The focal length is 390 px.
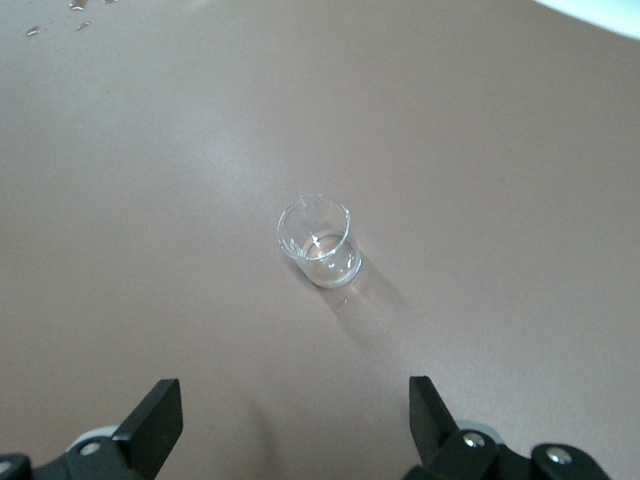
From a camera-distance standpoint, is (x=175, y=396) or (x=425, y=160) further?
(x=425, y=160)

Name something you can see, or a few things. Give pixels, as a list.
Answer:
- small clear glass (319, 242)

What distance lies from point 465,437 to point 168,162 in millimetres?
364

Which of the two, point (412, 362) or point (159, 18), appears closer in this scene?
point (412, 362)

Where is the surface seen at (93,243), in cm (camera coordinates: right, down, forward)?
(-21.5, 0.2, 36.1)

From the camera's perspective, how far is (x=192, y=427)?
26.2 cm

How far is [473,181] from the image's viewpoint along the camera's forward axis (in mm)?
291

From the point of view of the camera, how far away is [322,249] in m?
0.294

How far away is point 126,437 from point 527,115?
33.1 centimetres

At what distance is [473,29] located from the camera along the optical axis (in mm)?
359

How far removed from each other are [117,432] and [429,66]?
360mm

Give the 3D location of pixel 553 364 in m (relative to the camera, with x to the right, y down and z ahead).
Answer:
(0.136, 0.072, 0.226)

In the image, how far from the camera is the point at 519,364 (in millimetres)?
230

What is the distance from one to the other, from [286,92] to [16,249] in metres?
0.313

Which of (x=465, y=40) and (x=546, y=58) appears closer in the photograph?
(x=546, y=58)

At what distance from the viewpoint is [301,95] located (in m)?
0.378

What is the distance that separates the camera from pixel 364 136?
336 millimetres

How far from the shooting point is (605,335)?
8.87 inches
